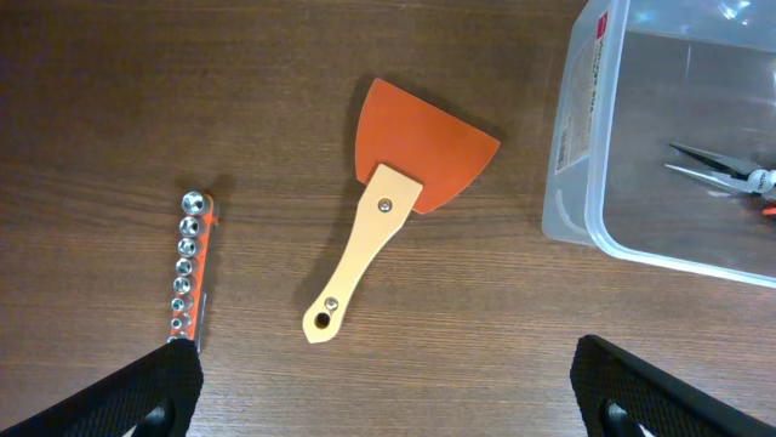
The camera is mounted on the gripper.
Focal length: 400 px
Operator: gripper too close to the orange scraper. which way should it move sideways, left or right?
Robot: left
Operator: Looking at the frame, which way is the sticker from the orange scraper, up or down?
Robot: up
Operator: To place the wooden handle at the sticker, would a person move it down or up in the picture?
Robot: up
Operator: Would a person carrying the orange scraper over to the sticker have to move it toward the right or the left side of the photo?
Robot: right
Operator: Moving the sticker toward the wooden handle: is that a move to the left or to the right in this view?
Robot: left
